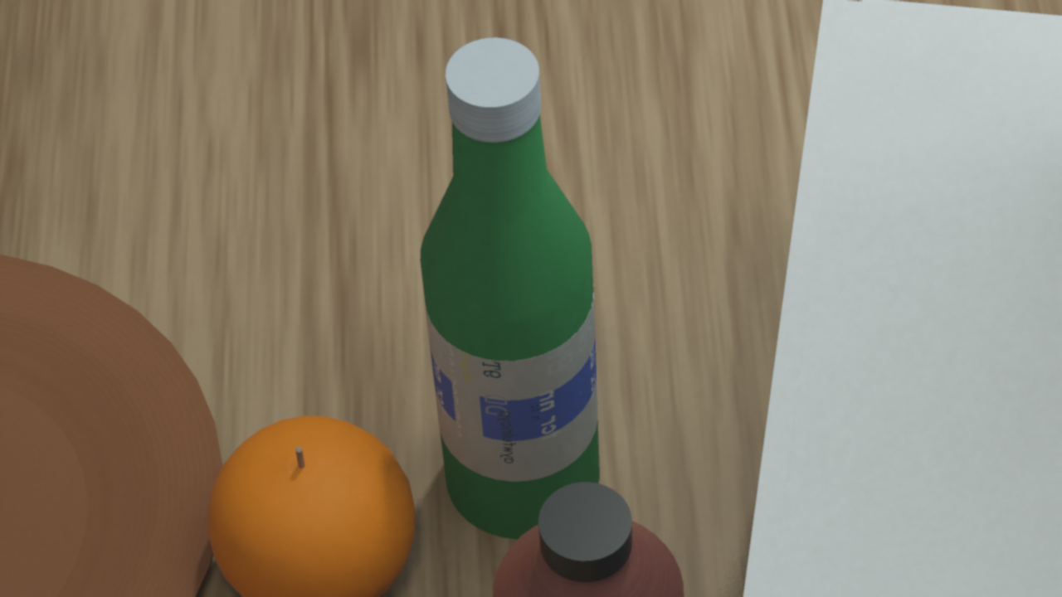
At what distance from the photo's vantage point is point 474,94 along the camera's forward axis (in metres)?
0.86

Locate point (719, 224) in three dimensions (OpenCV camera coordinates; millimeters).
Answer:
(78, -31, 1123)

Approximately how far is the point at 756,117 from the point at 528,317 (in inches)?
10.53

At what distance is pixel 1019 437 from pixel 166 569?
0.37m

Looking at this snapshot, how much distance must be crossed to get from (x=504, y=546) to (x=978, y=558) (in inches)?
11.99

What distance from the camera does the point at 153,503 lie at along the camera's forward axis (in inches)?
40.79

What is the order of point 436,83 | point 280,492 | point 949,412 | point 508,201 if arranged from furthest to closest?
point 436,83, point 280,492, point 508,201, point 949,412

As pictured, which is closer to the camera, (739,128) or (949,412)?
(949,412)

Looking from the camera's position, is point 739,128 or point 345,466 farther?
point 739,128

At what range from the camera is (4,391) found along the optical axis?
1.08 meters

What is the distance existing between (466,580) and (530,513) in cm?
3.5

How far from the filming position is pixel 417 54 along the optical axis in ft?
3.90

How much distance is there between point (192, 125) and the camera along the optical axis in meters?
1.17

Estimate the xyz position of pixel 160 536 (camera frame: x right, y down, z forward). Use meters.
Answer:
(-0.140, 0.090, 1.026)

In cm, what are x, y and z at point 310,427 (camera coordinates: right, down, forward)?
(-8.0, 4.7, 98.7)

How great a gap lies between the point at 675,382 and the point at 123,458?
219 mm

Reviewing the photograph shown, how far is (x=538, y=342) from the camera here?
936 mm

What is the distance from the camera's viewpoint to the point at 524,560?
0.89m

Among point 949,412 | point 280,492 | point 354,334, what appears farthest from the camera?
point 354,334

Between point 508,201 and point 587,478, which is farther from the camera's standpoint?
point 587,478

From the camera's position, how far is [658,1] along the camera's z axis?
1202 millimetres

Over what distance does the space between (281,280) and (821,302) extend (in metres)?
0.35

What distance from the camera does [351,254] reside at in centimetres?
112.1
